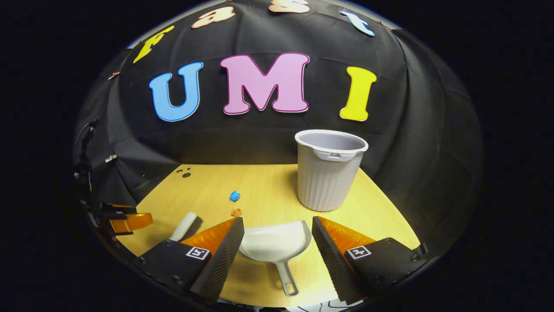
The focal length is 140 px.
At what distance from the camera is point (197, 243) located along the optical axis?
0.077 m

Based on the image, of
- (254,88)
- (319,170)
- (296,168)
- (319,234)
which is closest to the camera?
(319,234)

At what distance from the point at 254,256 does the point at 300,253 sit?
116mm

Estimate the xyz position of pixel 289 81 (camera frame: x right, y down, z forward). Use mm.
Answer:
(46, -343, 456)

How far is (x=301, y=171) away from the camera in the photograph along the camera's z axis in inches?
15.84

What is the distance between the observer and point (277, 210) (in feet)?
1.406

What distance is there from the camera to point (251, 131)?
0.585 metres

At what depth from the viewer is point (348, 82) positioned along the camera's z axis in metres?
0.451

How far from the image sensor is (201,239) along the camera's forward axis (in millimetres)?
86

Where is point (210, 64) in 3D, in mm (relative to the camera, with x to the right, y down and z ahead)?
(-278, -441, 383)

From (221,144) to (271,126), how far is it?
25.3cm

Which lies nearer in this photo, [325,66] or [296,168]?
[325,66]

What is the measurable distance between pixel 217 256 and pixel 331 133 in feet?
1.637

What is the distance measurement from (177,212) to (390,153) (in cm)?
108.8

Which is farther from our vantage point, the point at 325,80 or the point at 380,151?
the point at 380,151

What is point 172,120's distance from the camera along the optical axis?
496 millimetres

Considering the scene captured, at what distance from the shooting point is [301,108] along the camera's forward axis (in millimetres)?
524

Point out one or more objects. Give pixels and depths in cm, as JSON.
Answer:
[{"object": "white ribbed garbage bin", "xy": [328, 171], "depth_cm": 32.7}, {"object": "desktop", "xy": [260, 190], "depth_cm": 52.3}, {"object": "white dustpan", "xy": [275, 243], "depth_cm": 30.5}, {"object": "broom", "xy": [184, 226], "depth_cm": 27.3}]
